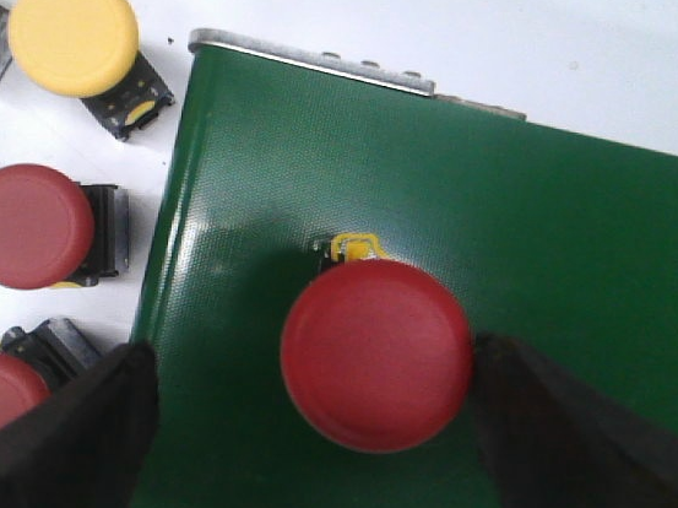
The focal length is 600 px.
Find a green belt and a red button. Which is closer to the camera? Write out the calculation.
Green belt: pixel (508, 219), depth: about 19.9 cm
Red button: pixel (375, 355), depth: about 11.6 cm
Compare the depths: 11.6 < 19.9
Closer: red button
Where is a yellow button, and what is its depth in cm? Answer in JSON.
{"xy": [72, 32], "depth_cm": 18.3}
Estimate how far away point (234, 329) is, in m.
0.19
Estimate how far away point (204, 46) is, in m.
0.19
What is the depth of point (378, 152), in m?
0.20
